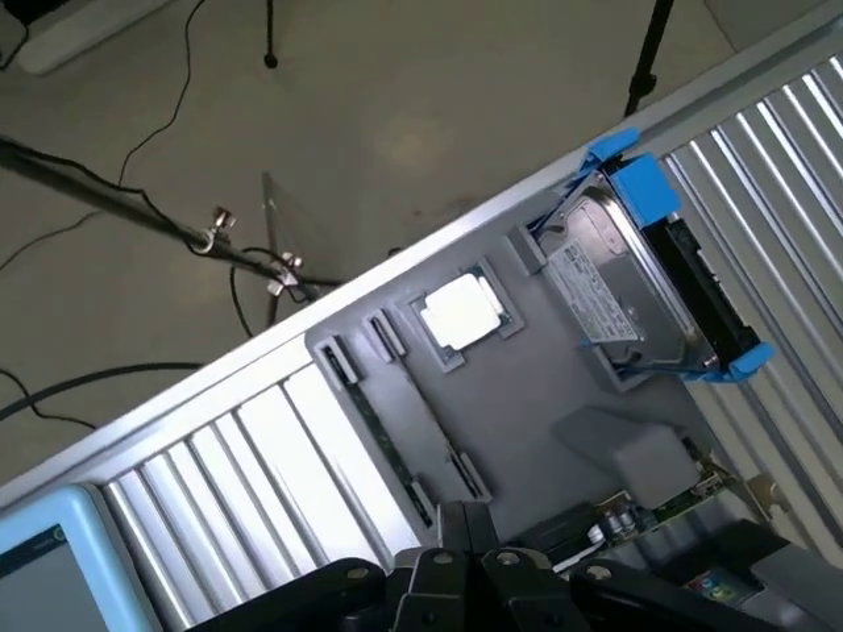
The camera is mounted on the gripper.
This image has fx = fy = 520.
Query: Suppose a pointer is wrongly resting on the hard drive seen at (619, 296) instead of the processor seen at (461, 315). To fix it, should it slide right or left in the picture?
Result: left
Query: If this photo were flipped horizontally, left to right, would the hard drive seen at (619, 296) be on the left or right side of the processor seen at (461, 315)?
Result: left
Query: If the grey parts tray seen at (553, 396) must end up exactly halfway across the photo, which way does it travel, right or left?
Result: left
